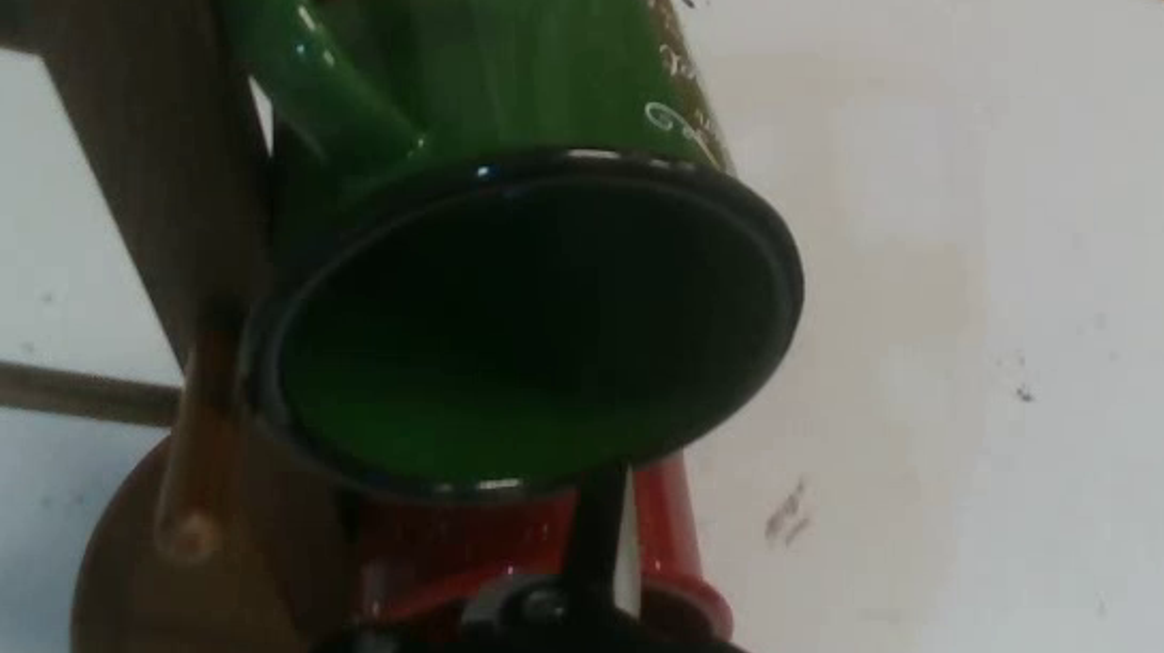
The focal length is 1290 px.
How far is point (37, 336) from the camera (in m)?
0.452
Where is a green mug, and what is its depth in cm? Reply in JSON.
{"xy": [535, 289], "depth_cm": 27.1}
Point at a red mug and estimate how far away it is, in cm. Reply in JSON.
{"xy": [423, 555], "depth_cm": 29.4}
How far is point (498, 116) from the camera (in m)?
0.193
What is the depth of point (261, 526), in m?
0.318
